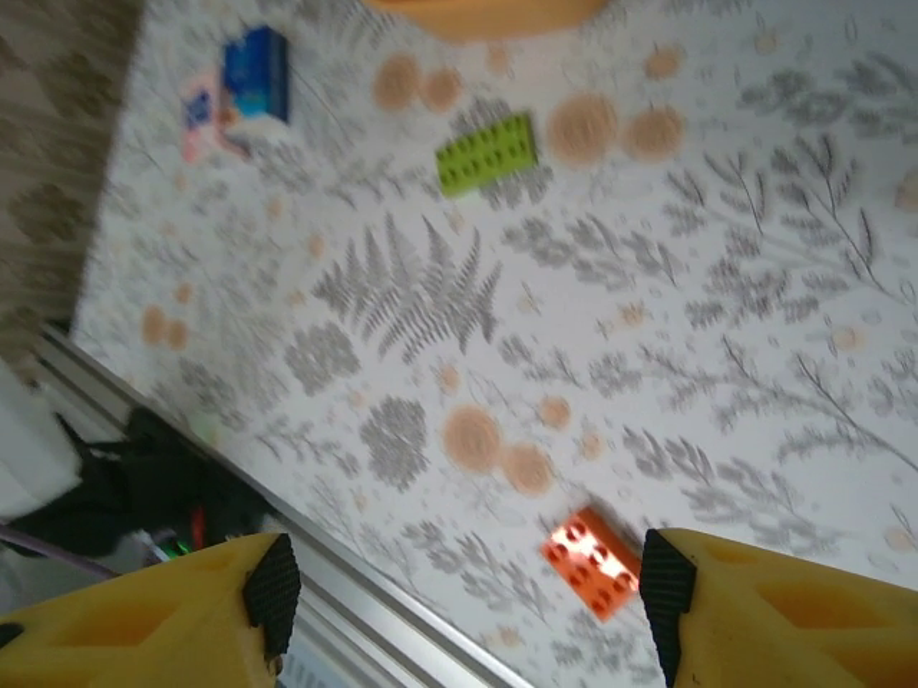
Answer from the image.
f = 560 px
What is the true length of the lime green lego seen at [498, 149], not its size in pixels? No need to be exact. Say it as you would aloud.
six centimetres
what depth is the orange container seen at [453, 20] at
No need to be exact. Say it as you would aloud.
thirty-two centimetres
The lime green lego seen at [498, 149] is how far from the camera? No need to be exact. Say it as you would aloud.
thirty-four centimetres
